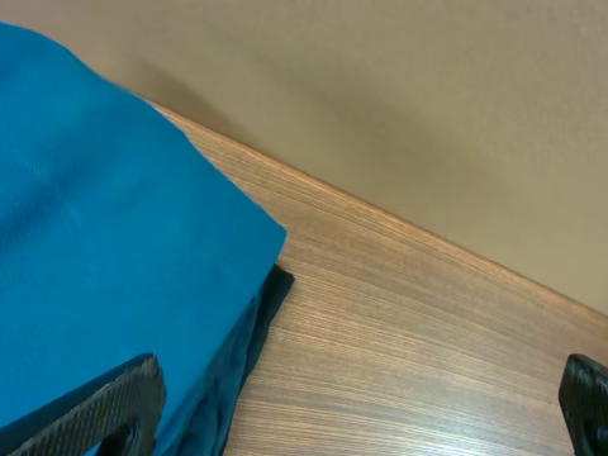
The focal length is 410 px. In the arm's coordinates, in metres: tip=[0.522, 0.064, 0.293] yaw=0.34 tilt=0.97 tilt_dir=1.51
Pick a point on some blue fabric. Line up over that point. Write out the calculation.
Blue fabric: at (120, 247)
Spot straight below the gripper: (198, 394)
Gap right in the picture ≈ -0.062 m
Gap up in the picture ≈ 0.072 m
Picture right, in the arm's axes = (cos(yaw), sin(yaw)) = (cos(0.34), sin(0.34)) = (0.943, 0.333)
Picture up, in the arm's axes = (-sin(yaw), cos(yaw)) = (-0.333, 0.943)
Move = gap right × picture right + gap up × picture up = -0.062 × (0.943, 0.333) + 0.072 × (-0.333, 0.943) = (-0.082, 0.047) m
Target = tip + move = (0.522, 0.064) + (-0.082, 0.047) = (0.440, 0.111) m
Length of the move = √((-0.082)² + 0.047²) = 0.095 m
Lined up before the move (within 0.02 m)? 0.095 ≥ 0.02, so no
